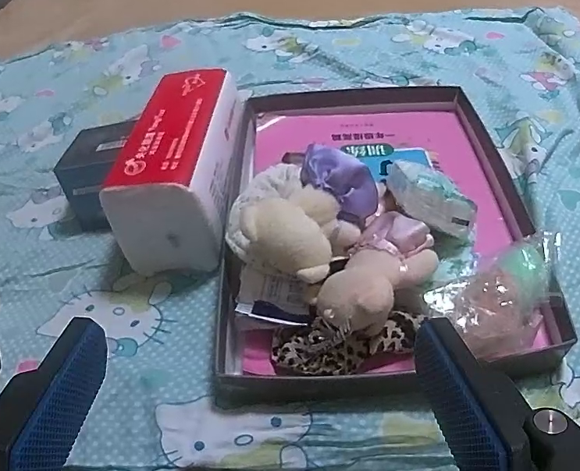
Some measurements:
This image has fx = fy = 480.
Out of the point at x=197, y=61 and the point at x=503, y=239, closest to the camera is the point at x=503, y=239.
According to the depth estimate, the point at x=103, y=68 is 65.7 cm from the camera.
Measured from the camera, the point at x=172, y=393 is 29.7 cm away.
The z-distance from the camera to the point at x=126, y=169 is 33.6 cm.
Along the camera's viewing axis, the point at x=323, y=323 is 28.3 cm out.
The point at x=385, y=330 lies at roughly 29.4 cm from the camera.
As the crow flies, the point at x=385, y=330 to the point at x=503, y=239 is 13.9 cm.
